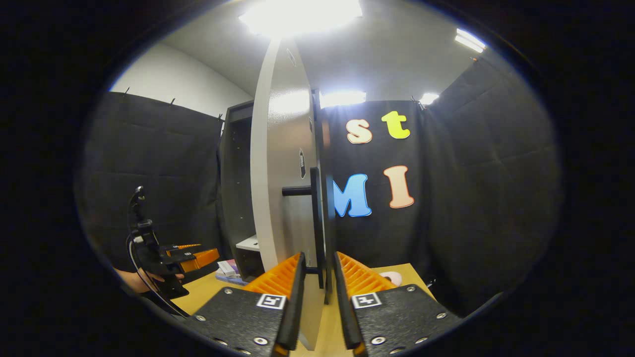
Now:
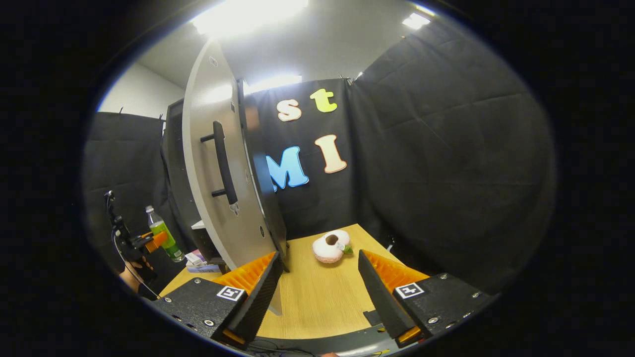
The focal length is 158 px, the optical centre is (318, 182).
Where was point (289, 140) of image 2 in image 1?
[357, 166]
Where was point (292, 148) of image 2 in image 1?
[359, 176]
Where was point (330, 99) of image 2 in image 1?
[403, 124]
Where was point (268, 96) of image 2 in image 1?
[337, 113]
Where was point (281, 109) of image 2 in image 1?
[350, 130]
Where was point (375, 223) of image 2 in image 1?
[425, 262]
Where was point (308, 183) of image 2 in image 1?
[370, 215]
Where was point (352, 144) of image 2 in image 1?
[422, 179]
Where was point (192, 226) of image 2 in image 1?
[238, 244]
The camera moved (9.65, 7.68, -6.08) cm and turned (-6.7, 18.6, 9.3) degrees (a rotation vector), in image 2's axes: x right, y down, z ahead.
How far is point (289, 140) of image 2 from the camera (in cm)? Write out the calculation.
Match in image 1: (357, 166)
Lens distortion: too large to triangulate
Estimated depth ≈ 101.3 cm
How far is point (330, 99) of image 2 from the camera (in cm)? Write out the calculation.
Match in image 1: (403, 124)
Lens distortion: too large to triangulate
Estimated depth ≈ 105.1 cm
